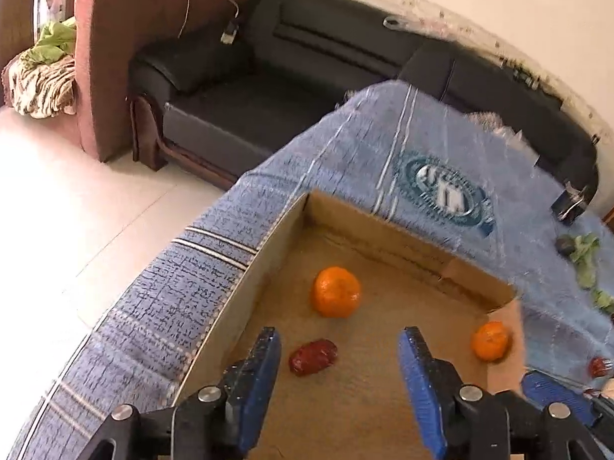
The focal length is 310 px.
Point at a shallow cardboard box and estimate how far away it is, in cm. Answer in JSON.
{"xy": [342, 418], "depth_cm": 16.7}
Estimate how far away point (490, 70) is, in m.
1.016
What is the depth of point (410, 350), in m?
0.104
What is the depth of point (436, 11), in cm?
105.7
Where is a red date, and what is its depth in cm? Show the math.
Pixel: (313, 356)
Edge pixels: (289, 369), (336, 345)
Span in the image = sqrt((336 - 289)**2 + (369 - 345)**2) = 53 px
Real span ~ 3.1 cm
Distance = focal length * real span / span in the image = 310 * 3.1 / 53 = 18.1 cm
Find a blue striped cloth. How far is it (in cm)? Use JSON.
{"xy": [152, 333], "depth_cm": 15.4}
